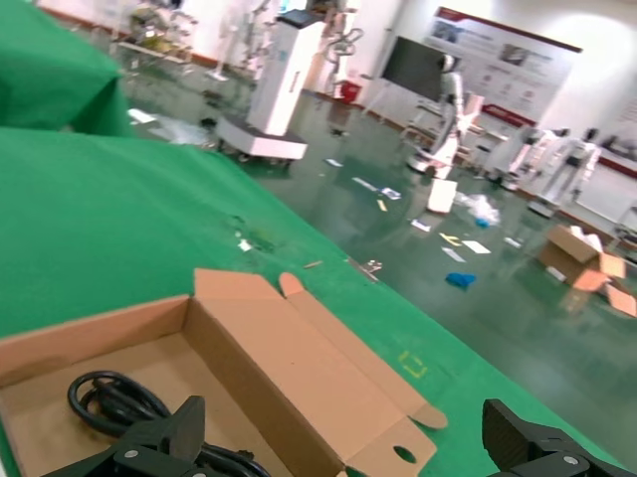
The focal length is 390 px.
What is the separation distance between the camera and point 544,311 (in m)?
2.995

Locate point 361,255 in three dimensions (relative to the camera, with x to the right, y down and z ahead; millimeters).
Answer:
(277, 99, 2630)

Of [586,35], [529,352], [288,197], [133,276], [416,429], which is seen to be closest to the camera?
[416,429]

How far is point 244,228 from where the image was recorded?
72.3 cm

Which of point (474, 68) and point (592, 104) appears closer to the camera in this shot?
point (592, 104)

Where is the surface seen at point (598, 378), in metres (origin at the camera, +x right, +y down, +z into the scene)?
(1.737, 0.857, 2.408)

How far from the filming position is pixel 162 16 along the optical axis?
194.58 inches

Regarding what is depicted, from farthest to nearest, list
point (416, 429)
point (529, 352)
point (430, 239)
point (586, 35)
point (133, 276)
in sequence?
point (586, 35), point (430, 239), point (529, 352), point (133, 276), point (416, 429)

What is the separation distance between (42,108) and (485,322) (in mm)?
2476

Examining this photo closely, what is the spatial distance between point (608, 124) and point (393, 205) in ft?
12.128

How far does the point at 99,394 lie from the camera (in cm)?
32.4

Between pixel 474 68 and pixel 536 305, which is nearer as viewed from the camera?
pixel 536 305

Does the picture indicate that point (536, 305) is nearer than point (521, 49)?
Yes

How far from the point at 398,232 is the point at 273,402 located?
2969 millimetres

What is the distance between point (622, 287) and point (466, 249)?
1857 mm

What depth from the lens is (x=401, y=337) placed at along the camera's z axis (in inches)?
24.23

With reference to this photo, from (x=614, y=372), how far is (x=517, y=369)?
98.4cm

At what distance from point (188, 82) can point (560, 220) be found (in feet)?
17.757

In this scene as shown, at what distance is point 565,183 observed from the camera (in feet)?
17.672

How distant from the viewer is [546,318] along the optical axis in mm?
2900

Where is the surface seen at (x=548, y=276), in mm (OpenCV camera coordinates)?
(2164, 338, 3668)

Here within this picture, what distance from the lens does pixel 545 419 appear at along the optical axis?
57.8cm

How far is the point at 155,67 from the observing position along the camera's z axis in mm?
5111
